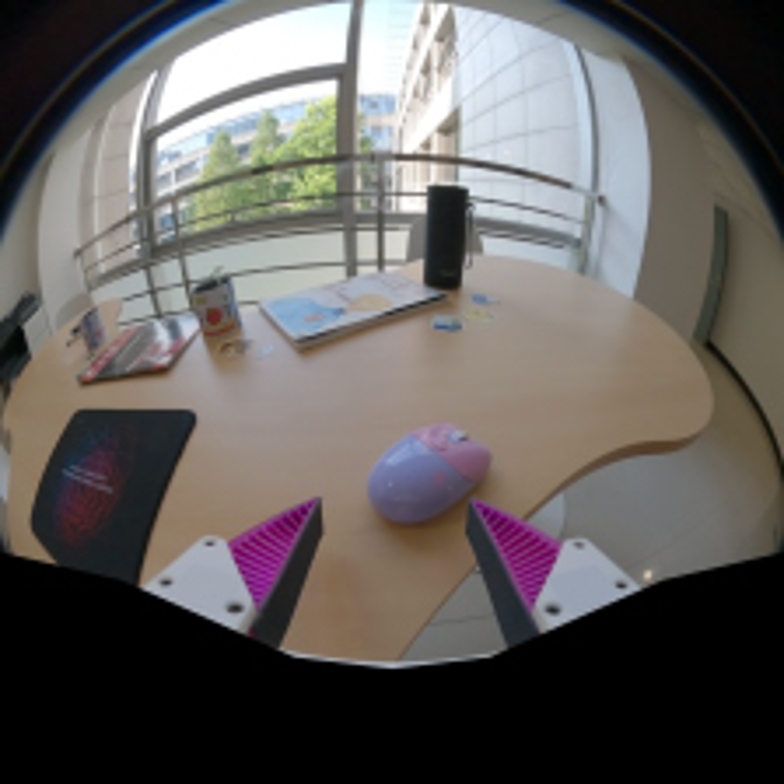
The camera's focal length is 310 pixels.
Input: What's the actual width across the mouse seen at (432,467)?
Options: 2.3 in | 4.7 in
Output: 2.3 in
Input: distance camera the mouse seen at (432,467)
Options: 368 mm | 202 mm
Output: 202 mm
